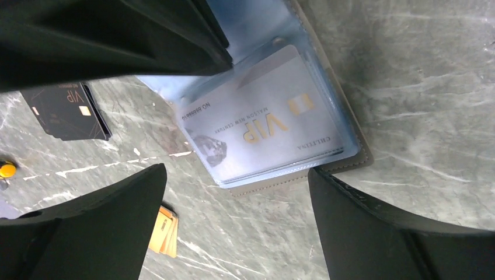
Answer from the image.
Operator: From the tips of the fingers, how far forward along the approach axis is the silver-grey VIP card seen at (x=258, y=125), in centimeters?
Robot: 1.2 cm
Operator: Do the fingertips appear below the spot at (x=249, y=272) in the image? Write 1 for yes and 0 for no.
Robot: 0
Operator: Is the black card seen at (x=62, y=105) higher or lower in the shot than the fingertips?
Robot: Higher
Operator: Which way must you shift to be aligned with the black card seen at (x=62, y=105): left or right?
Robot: Left
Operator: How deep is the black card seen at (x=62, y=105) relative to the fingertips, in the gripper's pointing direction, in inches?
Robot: 3.2 in
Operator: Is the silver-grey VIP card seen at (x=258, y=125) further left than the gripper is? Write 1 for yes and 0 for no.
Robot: 0
